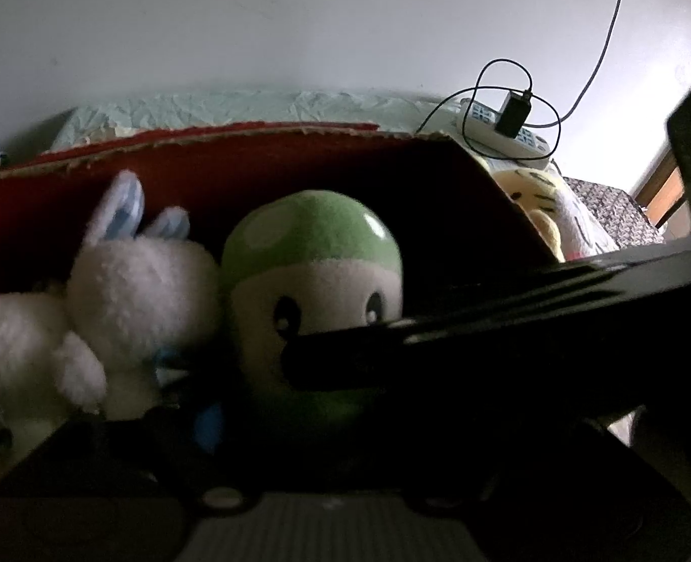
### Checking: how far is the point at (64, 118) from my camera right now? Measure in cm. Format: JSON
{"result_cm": 39.0}

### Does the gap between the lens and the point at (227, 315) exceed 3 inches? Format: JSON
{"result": true}

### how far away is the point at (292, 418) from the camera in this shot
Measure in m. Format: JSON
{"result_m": 0.122}

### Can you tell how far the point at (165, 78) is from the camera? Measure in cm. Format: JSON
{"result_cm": 42.4}

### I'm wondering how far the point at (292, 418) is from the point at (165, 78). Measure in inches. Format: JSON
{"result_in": 19.9}

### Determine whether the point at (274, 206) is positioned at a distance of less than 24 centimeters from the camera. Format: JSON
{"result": true}

